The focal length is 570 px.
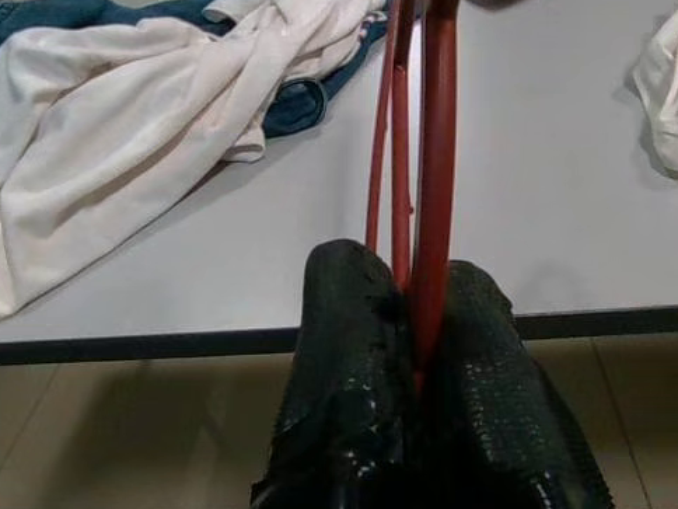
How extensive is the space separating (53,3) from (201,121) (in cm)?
16.9

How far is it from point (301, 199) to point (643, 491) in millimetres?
794

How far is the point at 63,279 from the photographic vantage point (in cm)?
28.6

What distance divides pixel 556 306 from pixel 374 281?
7.05 inches

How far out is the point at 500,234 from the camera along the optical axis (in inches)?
10.60

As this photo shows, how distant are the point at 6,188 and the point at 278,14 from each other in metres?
0.253

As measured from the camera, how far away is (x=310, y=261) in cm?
8.6

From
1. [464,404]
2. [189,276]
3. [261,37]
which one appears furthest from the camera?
[261,37]

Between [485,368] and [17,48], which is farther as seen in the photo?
[17,48]

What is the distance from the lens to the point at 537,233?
0.267m

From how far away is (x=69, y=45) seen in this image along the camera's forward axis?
335 millimetres

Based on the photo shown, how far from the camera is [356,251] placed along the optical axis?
83mm

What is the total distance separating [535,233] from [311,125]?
0.174 metres

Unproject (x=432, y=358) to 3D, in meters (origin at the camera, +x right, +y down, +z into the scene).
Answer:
(0.012, 0.013, 0.071)

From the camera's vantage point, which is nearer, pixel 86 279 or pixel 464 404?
pixel 464 404

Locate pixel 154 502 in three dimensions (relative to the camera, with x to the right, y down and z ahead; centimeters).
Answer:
(-29.0, 39.0, 92.2)

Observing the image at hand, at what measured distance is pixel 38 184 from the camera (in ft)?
0.961

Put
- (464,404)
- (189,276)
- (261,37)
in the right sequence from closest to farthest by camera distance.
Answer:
(464,404)
(189,276)
(261,37)

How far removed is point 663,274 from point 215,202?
0.229 metres

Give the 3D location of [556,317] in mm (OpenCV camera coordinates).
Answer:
(89, 26, 231)

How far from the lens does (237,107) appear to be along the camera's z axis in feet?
1.105

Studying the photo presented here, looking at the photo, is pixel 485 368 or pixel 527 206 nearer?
pixel 485 368

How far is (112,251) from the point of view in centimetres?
30.1
